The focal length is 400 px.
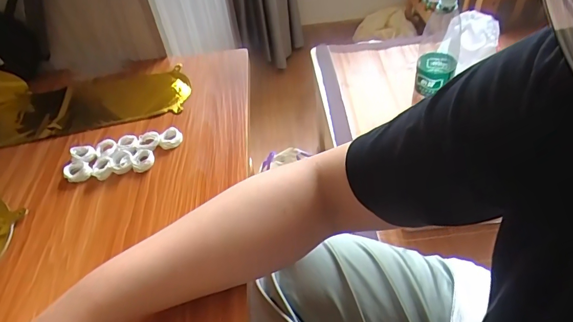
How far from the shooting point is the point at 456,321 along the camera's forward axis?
0.480 metres

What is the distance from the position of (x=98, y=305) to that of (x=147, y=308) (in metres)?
0.038

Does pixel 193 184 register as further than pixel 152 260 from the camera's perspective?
Yes

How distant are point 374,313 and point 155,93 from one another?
464 mm

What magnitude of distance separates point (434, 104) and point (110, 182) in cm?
36.4

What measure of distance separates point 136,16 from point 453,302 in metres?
0.620

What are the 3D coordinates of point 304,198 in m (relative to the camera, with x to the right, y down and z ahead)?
(0.017, 0.035, 0.369)

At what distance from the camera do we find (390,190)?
331 millimetres

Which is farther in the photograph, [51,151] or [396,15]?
[396,15]

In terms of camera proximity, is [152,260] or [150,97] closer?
[152,260]

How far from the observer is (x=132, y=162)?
48.3 centimetres

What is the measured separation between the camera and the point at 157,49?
0.666 metres

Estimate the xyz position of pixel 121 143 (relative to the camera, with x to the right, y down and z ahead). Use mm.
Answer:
(-213, -22, 510)

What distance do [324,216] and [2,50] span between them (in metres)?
0.576

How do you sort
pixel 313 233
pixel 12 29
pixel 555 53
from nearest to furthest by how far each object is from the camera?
pixel 555 53 < pixel 313 233 < pixel 12 29

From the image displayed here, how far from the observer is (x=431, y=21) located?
878 mm

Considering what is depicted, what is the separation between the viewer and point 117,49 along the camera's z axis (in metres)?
0.669

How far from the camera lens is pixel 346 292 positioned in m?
0.512

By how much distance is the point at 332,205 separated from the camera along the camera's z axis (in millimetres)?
376

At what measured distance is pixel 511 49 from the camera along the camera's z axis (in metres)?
0.274

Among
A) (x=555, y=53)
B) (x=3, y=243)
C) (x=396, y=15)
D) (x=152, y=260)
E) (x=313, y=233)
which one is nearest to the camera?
(x=555, y=53)

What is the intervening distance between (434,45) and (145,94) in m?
0.669

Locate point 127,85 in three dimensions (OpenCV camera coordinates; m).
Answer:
(-0.259, -0.124, 0.643)
